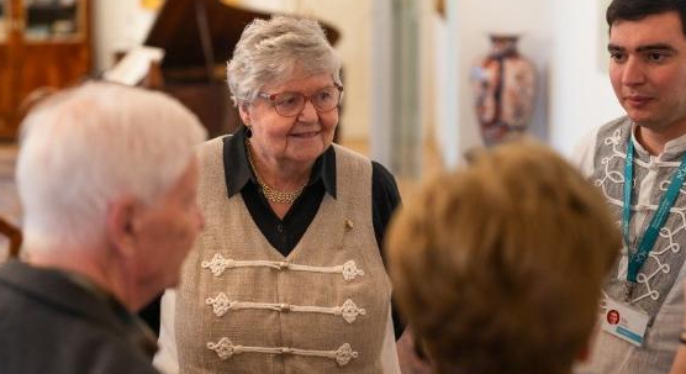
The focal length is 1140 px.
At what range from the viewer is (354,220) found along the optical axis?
2.62 m

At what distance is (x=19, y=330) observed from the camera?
1.44 m

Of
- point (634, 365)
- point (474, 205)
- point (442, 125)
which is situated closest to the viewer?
point (474, 205)

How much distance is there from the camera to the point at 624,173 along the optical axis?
2.51 meters

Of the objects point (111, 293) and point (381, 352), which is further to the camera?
point (381, 352)

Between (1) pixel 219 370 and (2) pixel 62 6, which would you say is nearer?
(1) pixel 219 370

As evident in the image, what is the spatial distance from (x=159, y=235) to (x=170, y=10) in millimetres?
7452

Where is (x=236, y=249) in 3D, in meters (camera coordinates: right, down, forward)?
(-0.24, 0.14, 2.55)

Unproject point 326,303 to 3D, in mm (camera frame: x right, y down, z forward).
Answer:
(-37, 254, 2509)

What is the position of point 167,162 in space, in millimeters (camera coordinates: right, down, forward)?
(-233, -33, 1505)

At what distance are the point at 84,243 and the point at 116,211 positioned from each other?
64 millimetres

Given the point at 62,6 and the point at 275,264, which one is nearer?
the point at 275,264

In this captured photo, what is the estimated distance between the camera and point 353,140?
46.6 ft

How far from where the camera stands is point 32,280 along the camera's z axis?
1.47 m

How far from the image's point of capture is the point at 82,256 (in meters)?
1.50

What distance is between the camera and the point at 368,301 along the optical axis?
8.25 feet

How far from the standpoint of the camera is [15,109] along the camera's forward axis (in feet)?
45.5

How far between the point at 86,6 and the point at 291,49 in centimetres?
1176

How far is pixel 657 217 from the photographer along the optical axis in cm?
239

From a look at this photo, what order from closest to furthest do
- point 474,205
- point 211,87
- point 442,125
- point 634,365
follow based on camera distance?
point 474,205 → point 634,365 → point 211,87 → point 442,125

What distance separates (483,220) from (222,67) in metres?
8.09

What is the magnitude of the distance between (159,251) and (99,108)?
210mm

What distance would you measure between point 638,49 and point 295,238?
851 mm
